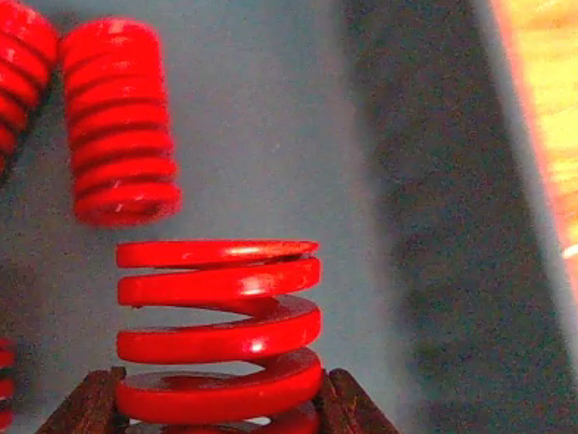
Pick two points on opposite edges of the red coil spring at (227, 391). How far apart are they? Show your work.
Physical size ≈ 2.8 cm
Endpoints: (118, 391), (316, 391)
Size in the image = 316 - 118 = 198 px
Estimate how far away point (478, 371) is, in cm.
13.9
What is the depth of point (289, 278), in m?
0.08
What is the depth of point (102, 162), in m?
0.15
